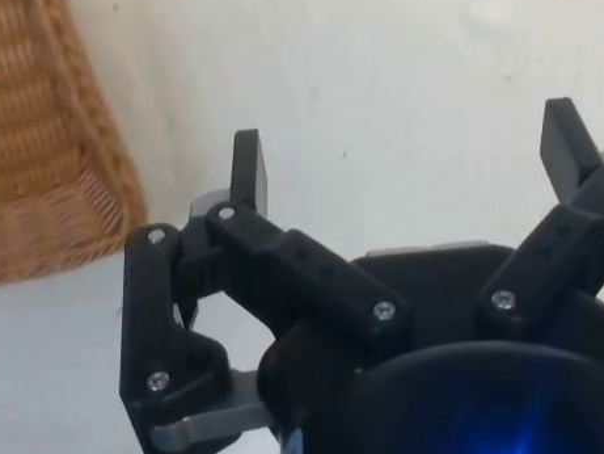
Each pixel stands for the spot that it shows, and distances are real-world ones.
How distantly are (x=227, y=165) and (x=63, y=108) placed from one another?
4.59 inches

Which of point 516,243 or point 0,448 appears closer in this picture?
point 516,243

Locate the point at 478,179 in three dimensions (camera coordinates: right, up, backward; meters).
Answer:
(0.130, 0.035, -0.589)

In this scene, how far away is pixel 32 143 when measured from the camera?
1.682 feet

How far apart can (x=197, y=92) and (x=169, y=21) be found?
0.050 m

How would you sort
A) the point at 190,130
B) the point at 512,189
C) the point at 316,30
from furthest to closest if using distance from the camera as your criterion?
the point at 512,189 > the point at 190,130 > the point at 316,30

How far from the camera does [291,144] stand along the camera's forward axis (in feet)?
1.815

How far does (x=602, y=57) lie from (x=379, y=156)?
0.161m

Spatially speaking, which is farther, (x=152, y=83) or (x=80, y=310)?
(x=80, y=310)

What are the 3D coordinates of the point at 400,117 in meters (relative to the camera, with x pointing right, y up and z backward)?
(0.067, 0.075, -0.549)

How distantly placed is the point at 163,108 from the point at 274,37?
8.7cm

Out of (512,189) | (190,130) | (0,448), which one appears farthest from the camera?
(0,448)

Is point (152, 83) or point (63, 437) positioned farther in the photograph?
point (63, 437)

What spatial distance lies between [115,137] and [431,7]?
210 mm

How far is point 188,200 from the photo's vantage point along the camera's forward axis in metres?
0.573

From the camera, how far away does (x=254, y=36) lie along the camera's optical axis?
1.646 feet

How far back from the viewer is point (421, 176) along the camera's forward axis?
58.2cm

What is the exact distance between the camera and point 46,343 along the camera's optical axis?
64.5cm

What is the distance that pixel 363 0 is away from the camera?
0.495 m

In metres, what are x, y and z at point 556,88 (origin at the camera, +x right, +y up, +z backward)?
(0.173, 0.094, -0.549)

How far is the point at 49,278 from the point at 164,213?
0.108 metres

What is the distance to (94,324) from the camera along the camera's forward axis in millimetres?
638

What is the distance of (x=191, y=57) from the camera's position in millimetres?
506
